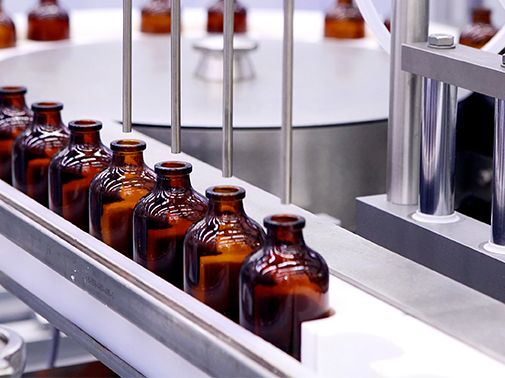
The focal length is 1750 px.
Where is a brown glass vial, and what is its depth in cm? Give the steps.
Position in the image: (283, 285)
Opposite edges: (278, 346), (288, 214)
Size in pixels = √((288 − 278)² + (346 − 214)²) = 132 px
Actual size ≈ 6.3 cm
Depth = focal length × actual size ÷ size in pixels = 1750 × 6.3 ÷ 132 = 83.5 cm
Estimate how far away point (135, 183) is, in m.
0.94
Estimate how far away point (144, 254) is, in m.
0.91
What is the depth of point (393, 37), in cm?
100.2
